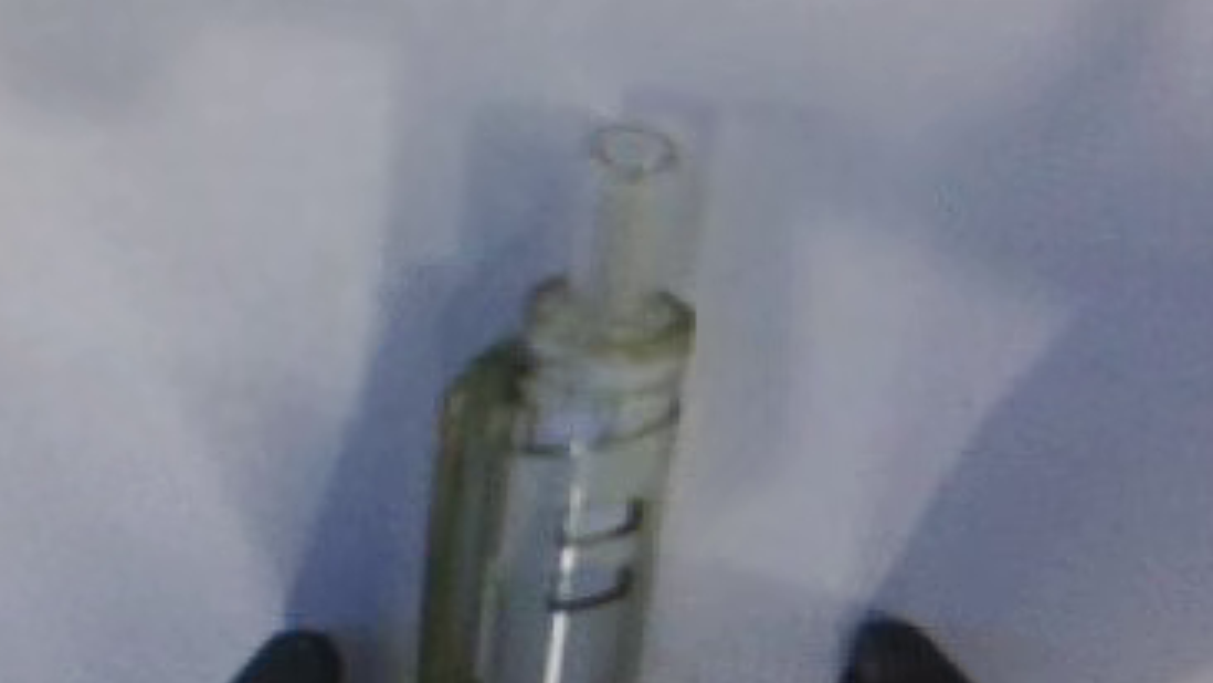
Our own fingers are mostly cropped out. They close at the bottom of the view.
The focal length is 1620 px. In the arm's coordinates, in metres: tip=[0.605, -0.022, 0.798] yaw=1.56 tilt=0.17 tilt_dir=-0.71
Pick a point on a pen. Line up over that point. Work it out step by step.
Pen: pixel (541, 664)
Where the gripper would land: (583, 674)
Offset right in the image: about -0.002 m
Offset up in the image: about 0.009 m
Image right, in the arm's axes = (cos(yaw), sin(yaw)) = (cos(1.56), sin(1.56)) = (0.011, 1.000)
Image up, in the arm's axes = (-sin(yaw), cos(yaw)) = (-1.000, 0.011)
Move = offset right * image right + offset up * image up = -0.002 * (0.011, 1.000) + 0.009 * (-1.000, 0.011) = (-0.009, -0.002) m
Goal = tip + move = (0.605, -0.022) + (-0.009, -0.002) = (0.596, -0.024) m
Distance to move = sqrt((-0.009)^2 + (-0.002)^2) = 0.009 m
Lined up already (within 0.02 m)? 0.009 < 0.02, so yes
